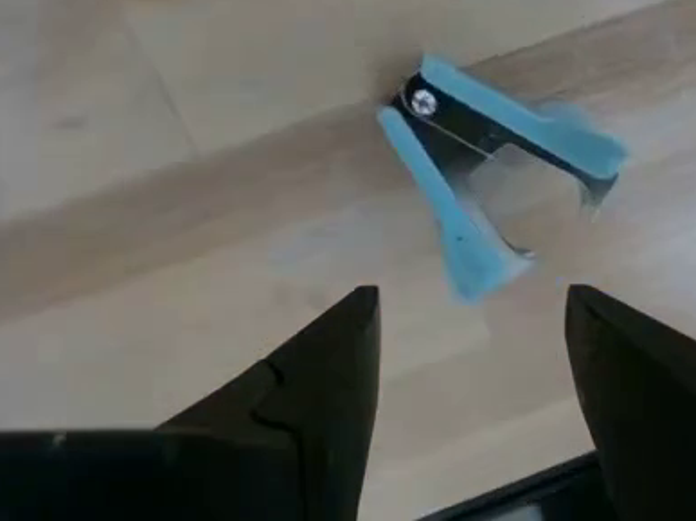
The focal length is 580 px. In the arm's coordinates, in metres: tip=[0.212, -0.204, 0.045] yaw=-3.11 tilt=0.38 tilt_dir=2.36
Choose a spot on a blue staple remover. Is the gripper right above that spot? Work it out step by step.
Blue staple remover: pixel (450, 119)
Spot straight below the gripper: (429, 218)
Error right in the image ≈ 0.007 m
Error up in the image ≈ 0.021 m
Image right, in the arm's axes = (cos(yaw), sin(yaw)) = (cos(-3.11), sin(-3.11)) = (-1.000, -0.032)
Image up, in the arm's axes = (-sin(yaw), cos(yaw)) = (0.032, -1.000)
Move = error right * image right + error up * image up = 0.007 * (-1.000, -0.032) + 0.021 * (0.032, -1.000) = (-0.006, -0.021) m
New position = tip + move = (0.212, -0.204) + (-0.006, -0.021) = (0.206, -0.225) m
Length of the move = sqrt((-0.006)^2 + (-0.021)^2) = 0.022 m
Lined up (within 0.02 m)? 0.022 >= 0.02, so no
